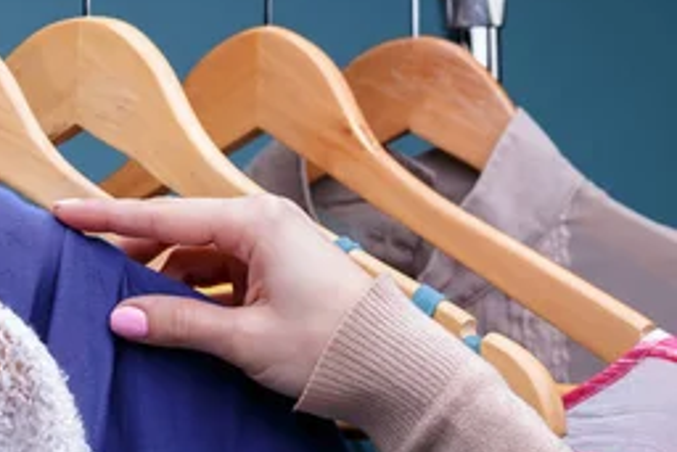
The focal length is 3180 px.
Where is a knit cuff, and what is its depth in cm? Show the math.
Location: (384, 368)
Opposite edges: (334, 418), (429, 321)
Apparent size = sqrt((429 - 334)**2 + (418 - 321)**2) = 136 px
Actual size ~ 6.3 cm
Depth = focal length * actual size / apparent size = 3180 * 6.3 / 136 = 147.3 cm
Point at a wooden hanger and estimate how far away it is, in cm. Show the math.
Location: (355, 159)
Opposite edges: (223, 43), (625, 350)
Apparent size = sqrt((625 - 223)**2 + (350 - 43)**2) = 506 px
Actual size ~ 27.1 cm
Depth = focal length * actual size / apparent size = 3180 * 27.1 / 506 = 170.3 cm
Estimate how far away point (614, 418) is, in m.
1.636
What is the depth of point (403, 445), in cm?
147.7
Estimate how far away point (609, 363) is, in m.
1.646
